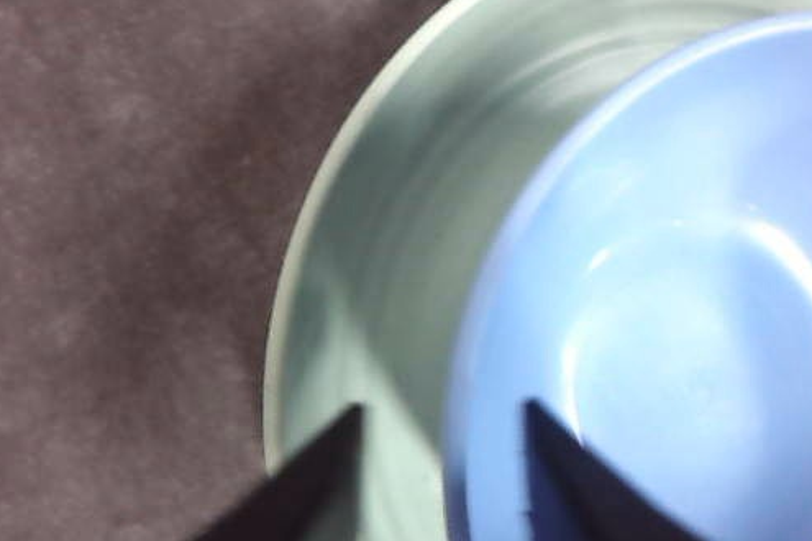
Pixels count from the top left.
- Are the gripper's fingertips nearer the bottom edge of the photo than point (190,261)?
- Yes
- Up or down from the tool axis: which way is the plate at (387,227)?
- Up
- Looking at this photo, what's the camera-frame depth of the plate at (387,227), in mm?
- About 151 millimetres
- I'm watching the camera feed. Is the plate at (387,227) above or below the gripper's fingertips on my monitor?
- Above
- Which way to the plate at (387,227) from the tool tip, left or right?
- Left
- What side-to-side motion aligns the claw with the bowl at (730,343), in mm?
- Right by 60 millimetres
